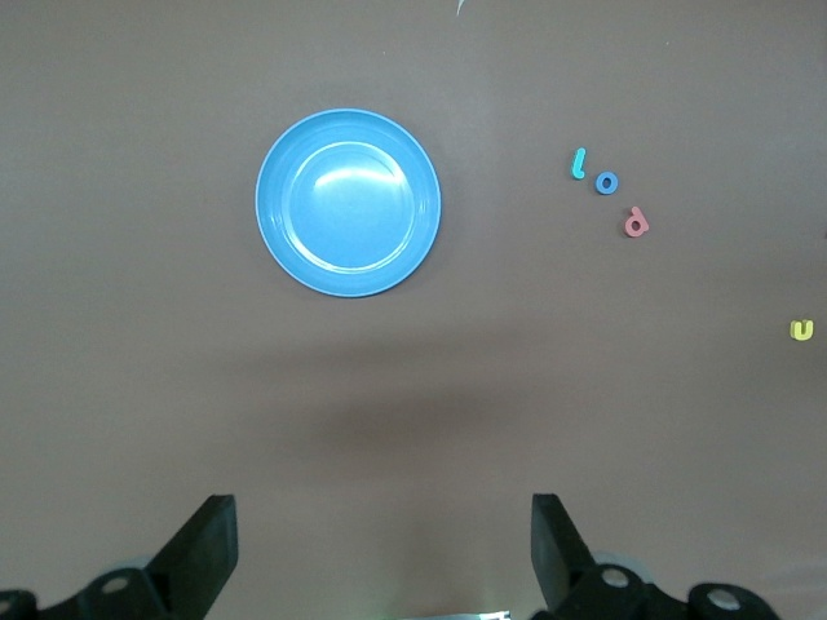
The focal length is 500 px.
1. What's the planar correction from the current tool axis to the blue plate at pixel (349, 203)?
left: 6.6 centimetres; up: 15.2 centimetres
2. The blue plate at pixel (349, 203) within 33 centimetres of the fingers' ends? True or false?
false
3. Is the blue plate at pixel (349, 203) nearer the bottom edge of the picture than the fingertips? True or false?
false
